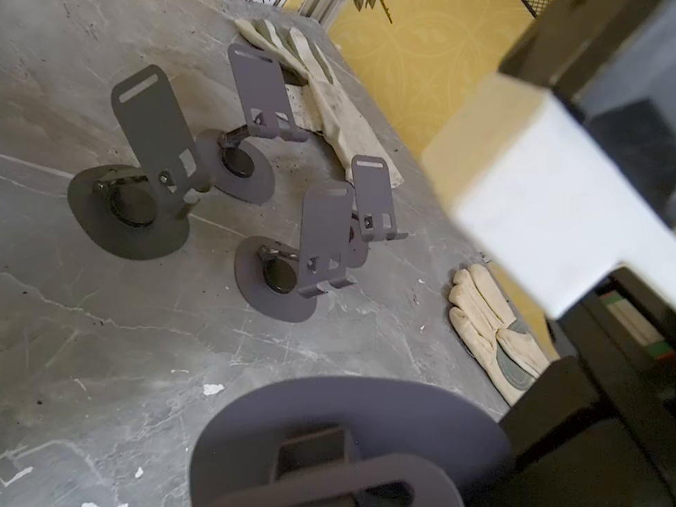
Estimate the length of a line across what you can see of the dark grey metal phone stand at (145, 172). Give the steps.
Real size ≈ 11.1 cm
Endpoints: (110, 252), (177, 102)
Size in pixels = √((177 - 110)² + (252 - 102)²) = 164 px
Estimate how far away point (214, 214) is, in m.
0.413
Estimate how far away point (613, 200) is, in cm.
6.6
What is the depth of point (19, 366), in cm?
26.6
